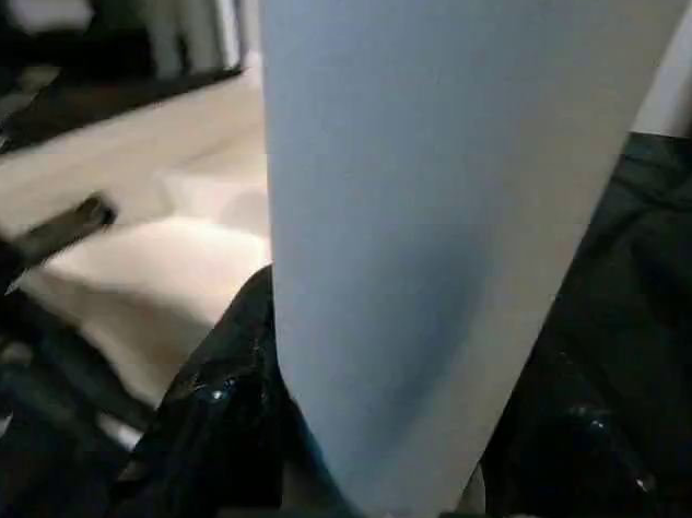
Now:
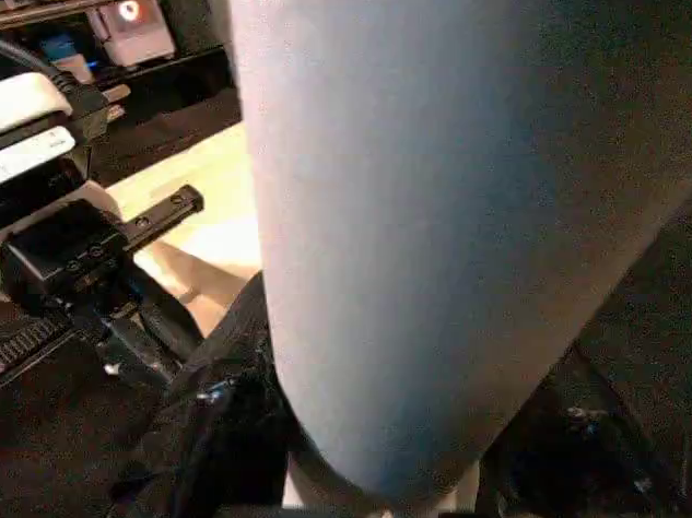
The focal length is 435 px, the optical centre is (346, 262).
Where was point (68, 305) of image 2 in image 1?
out of view
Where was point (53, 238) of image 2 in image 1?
out of view
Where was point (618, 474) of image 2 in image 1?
on the gripper
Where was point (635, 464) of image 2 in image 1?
on the gripper
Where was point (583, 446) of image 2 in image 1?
on the gripper
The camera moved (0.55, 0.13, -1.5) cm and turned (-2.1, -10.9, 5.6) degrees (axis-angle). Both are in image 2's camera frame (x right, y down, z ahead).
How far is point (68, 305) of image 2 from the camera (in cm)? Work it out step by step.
Match in image 1: out of view, so can't triangulate
Estimated depth ≈ 20.7 cm
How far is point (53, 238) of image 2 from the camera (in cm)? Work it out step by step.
Match in image 1: out of view, so can't triangulate
Estimated depth ≈ 20.3 cm
